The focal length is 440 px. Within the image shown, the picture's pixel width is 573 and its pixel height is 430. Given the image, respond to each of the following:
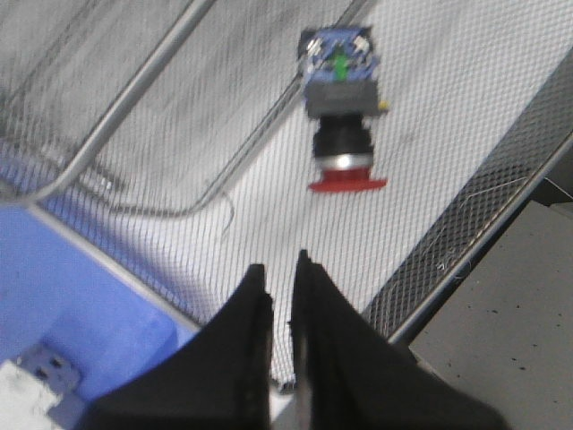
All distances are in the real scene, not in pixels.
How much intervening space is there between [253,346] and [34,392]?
0.930 ft

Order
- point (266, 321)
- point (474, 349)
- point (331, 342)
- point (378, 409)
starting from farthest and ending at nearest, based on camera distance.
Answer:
point (474, 349) > point (266, 321) > point (331, 342) > point (378, 409)

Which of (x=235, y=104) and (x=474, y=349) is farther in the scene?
(x=474, y=349)

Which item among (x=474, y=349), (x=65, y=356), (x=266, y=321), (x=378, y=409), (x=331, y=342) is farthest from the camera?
(x=474, y=349)

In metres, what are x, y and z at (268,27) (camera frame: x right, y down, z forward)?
(-0.013, -0.115, 0.303)

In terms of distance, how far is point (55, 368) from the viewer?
12.23 inches

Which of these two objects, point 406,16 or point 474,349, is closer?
point 406,16

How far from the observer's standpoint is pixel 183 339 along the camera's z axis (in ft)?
0.99

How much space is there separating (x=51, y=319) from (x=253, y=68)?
0.23m

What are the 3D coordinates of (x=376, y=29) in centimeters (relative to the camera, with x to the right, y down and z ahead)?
(6.2, -11.5, 30.6)

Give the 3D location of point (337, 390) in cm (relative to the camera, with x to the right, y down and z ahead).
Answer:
(0.8, 3.0, 6.9)

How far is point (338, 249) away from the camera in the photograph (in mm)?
315

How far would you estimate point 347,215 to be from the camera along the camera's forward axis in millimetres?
314

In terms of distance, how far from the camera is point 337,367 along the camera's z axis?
7.1 centimetres

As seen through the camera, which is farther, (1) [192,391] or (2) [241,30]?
(2) [241,30]

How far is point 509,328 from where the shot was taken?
715mm

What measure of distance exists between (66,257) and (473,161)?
0.30m

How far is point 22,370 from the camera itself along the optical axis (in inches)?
11.45

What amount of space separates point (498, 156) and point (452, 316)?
23.66 inches

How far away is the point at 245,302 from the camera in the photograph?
99 mm

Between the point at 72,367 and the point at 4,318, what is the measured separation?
6.3 cm

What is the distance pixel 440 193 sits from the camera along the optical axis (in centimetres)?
30.9

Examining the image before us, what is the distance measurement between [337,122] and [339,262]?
0.14 m
